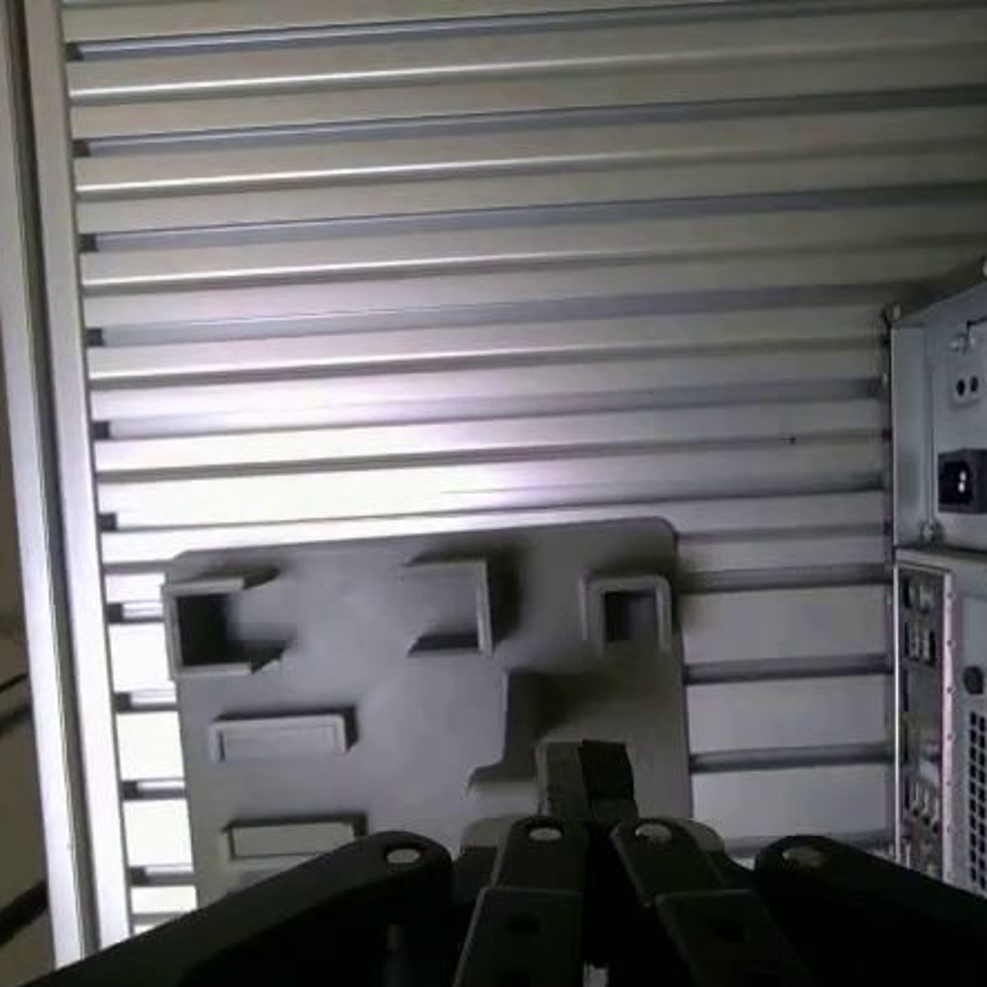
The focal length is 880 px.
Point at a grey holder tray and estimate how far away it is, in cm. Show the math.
Position in the image: (370, 688)
Endpoints: (182, 729), (681, 674)
Size in pixels = √((681 − 182)² + (729 − 674)²) = 502 px
Real size ≈ 21.5 cm
Depth = focal length × real size / size in pixels = 880 × 21.5 / 502 = 37.7 cm
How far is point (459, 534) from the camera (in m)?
0.374
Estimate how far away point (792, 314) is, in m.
0.368
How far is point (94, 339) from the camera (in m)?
0.378
